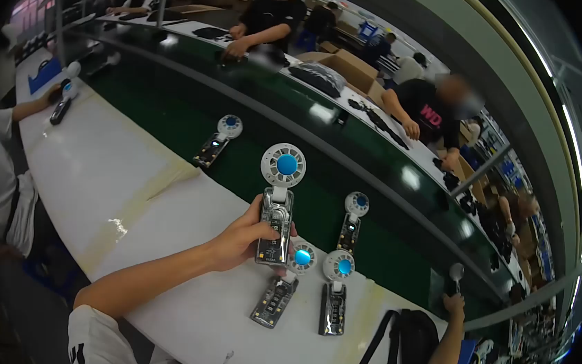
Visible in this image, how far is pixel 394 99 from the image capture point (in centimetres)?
105.8

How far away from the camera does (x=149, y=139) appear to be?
41.7 cm

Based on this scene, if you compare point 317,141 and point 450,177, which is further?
point 450,177

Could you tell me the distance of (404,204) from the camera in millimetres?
652

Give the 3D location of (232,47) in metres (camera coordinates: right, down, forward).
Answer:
(-0.267, -0.640, 0.834)

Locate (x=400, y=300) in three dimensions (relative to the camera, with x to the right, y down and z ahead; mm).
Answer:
(280, 292, 423)

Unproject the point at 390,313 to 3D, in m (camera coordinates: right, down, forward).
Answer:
(0.238, 0.302, 0.390)

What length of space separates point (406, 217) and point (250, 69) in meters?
0.928

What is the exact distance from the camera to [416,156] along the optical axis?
0.948 m

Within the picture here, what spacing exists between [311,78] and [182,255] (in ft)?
2.967

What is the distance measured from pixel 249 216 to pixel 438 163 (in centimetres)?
121.6

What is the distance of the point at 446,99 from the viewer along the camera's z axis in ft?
4.240

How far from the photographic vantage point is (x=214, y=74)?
85.0 cm

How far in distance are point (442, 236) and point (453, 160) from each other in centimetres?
75.0

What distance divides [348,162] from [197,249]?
536mm

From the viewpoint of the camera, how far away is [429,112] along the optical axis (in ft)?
3.569

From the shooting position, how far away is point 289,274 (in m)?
0.353

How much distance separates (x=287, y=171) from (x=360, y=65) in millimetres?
1716

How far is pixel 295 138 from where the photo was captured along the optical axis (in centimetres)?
64.0
